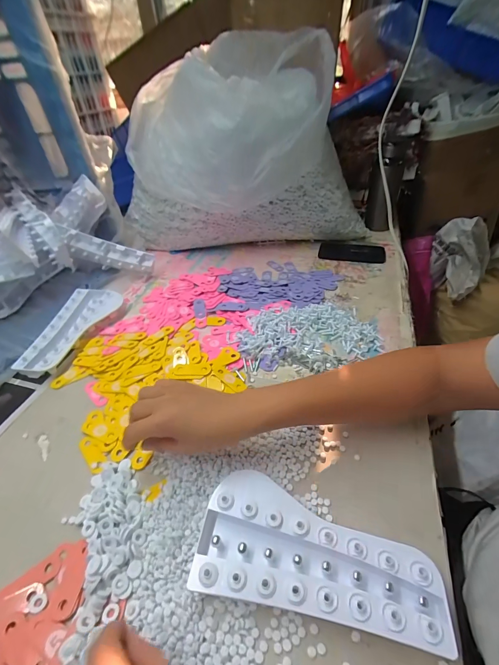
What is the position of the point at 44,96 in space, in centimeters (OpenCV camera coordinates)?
(-38.0, -43.8, 56.1)

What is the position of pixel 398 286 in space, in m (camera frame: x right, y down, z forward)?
(0.330, -0.102, 0.670)

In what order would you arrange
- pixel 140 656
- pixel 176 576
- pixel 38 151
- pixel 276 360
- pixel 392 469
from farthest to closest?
pixel 38 151, pixel 276 360, pixel 392 469, pixel 176 576, pixel 140 656

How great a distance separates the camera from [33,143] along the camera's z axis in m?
0.630

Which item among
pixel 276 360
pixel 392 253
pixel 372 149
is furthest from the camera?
pixel 372 149

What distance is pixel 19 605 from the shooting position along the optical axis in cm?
30.2

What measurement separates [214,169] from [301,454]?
57.1cm

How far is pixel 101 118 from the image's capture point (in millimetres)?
1370

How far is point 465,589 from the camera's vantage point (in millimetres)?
315

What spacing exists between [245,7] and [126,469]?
1217 mm

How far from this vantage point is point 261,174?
0.649m

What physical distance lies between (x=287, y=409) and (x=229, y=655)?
0.222 m

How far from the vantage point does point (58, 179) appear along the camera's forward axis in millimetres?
675

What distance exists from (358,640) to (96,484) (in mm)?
327

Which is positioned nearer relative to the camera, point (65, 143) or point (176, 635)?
point (176, 635)

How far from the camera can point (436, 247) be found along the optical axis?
1.030 metres

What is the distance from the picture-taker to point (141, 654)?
0.222 metres

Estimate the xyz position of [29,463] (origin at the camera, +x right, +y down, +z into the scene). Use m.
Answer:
(-0.307, 0.183, 0.423)

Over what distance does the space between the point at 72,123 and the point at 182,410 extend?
628 mm

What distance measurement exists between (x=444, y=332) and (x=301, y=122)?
0.895 metres

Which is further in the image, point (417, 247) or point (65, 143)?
point (417, 247)

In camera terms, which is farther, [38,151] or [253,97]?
[38,151]

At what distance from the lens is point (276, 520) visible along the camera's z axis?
31.3 centimetres
